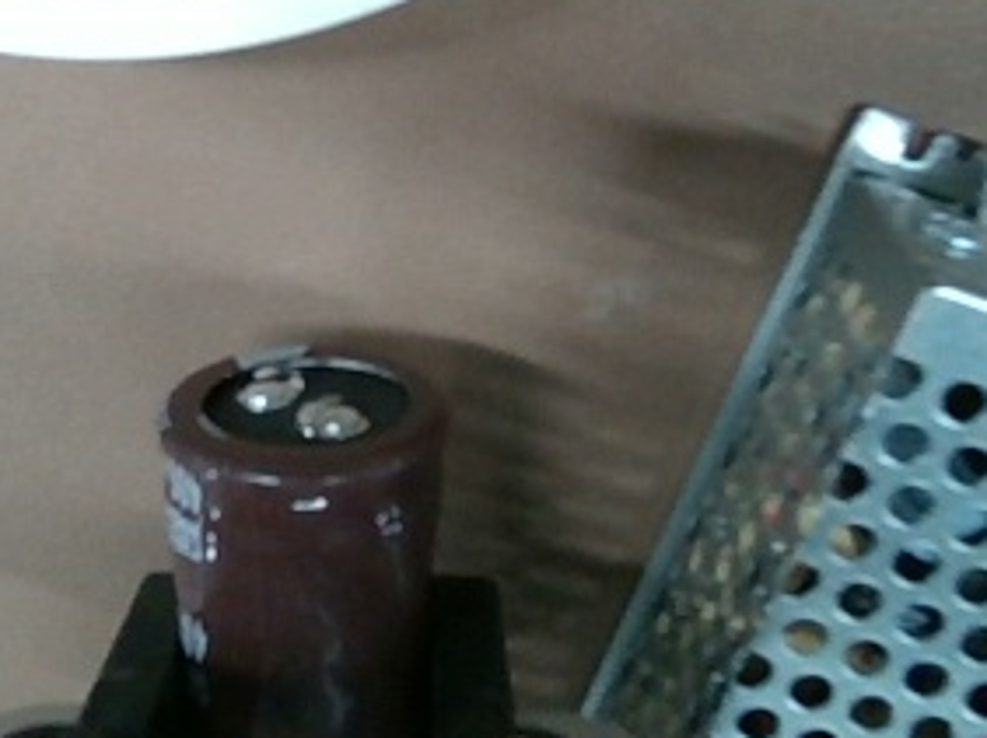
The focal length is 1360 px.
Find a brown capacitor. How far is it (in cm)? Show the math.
Pixel: (306, 456)
Endpoints: (187, 661), (425, 661)
Apparent size = 425 - 187 = 238 px
True size ≈ 2.4 cm
Depth = focal length * true size / apparent size = 1360 * 2.4 / 238 = 13.7 cm
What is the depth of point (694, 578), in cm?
15.4
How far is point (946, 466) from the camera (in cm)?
12.3
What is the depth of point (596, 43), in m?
0.149
